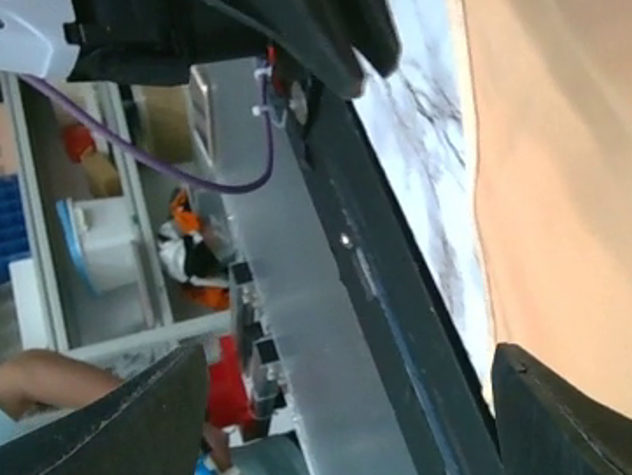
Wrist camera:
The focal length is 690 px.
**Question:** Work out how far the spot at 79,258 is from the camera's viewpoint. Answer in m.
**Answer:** 2.250 meters

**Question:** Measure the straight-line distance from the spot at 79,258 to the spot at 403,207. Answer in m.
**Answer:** 2.048 meters

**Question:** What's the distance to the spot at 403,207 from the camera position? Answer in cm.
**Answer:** 36.3 centimeters

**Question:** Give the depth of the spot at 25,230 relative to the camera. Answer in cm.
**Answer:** 234.5 centimeters

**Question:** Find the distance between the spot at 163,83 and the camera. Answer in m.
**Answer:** 0.497 meters

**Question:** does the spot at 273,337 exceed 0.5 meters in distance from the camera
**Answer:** yes

